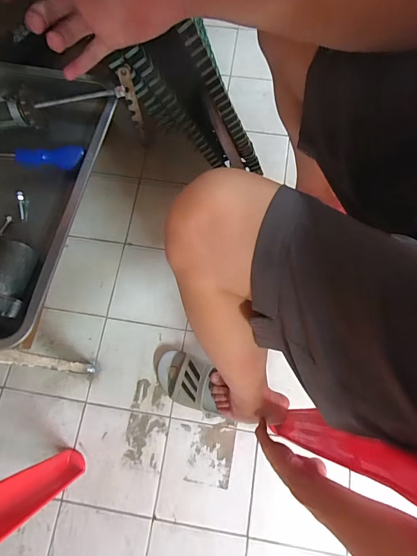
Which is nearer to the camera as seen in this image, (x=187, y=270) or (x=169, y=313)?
(x=187, y=270)

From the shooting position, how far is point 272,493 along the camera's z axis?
2.314ft

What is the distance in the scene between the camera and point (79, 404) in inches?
29.75

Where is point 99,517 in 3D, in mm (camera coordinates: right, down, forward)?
(-224, 493, 691)

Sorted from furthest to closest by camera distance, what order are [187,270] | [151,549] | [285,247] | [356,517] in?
1. [151,549]
2. [356,517]
3. [187,270]
4. [285,247]

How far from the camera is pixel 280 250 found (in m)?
0.287

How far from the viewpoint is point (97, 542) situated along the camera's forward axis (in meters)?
0.676

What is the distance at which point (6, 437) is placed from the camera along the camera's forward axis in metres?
0.729

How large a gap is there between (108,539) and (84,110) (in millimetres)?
801

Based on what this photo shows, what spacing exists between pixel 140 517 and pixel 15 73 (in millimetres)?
831

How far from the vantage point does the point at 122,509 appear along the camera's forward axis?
0.697 metres

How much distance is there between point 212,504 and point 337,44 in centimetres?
80.1

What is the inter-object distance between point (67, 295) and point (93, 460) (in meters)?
0.375

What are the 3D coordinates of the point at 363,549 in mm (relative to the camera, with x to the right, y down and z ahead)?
(166, 290, 360)

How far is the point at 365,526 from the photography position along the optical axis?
373mm

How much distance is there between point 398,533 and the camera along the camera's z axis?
1.124 ft

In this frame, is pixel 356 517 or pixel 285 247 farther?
pixel 356 517

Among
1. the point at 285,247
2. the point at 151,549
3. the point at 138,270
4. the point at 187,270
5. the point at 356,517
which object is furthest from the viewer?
the point at 138,270

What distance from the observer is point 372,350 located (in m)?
0.293

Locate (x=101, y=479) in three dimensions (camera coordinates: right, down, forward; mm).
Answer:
(-225, 426, 710)

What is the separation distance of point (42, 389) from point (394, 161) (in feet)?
2.618

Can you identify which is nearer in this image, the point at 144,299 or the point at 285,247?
the point at 285,247

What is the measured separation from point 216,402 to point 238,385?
0.252m
